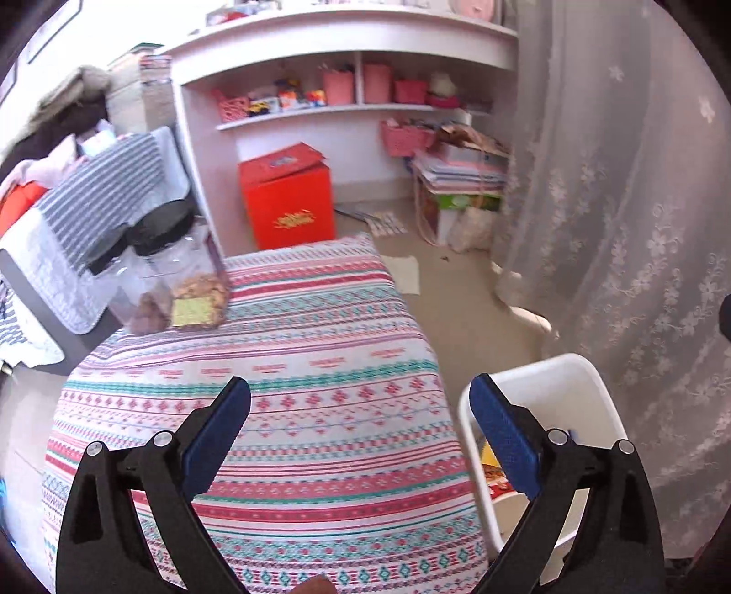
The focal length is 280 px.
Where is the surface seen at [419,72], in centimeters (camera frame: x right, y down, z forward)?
(21.0, -81.1, 73.1)

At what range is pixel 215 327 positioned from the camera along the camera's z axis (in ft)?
1.17

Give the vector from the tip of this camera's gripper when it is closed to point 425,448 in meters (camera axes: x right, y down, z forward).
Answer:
(0.064, 0.108, 0.113)

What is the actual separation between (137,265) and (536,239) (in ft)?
2.46

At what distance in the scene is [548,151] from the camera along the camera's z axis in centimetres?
41.6

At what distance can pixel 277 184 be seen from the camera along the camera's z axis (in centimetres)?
70.5

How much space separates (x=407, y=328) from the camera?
13.91 inches

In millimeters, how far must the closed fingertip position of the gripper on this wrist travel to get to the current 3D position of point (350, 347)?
206

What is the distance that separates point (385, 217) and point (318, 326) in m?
0.82

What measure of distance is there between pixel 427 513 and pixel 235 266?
44.1cm

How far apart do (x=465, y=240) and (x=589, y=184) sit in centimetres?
47.9

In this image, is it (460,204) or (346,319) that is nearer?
(346,319)

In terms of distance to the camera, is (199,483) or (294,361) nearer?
(199,483)

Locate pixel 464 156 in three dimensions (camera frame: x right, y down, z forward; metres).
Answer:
(0.303, -0.425, 0.698)

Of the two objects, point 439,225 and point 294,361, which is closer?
point 294,361

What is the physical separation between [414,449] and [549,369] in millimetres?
210

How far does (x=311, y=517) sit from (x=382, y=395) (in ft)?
0.49

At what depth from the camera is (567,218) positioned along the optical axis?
46.0 cm

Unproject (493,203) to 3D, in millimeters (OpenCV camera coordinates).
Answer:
(407, -304, 756)

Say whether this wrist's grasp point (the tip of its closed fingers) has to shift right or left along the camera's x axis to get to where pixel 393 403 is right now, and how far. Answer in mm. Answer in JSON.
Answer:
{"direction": "right", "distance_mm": 35}

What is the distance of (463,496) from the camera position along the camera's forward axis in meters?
0.20

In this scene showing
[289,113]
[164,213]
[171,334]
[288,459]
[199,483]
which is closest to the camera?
[199,483]

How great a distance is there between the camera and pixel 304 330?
349mm

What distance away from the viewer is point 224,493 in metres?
0.21

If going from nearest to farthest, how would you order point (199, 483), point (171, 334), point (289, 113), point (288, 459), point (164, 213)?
point (199, 483) → point (288, 459) → point (164, 213) → point (171, 334) → point (289, 113)

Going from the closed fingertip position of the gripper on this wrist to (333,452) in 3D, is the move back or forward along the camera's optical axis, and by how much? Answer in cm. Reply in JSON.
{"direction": "forward", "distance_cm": 11.7}

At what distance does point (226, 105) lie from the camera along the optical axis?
0.69 meters
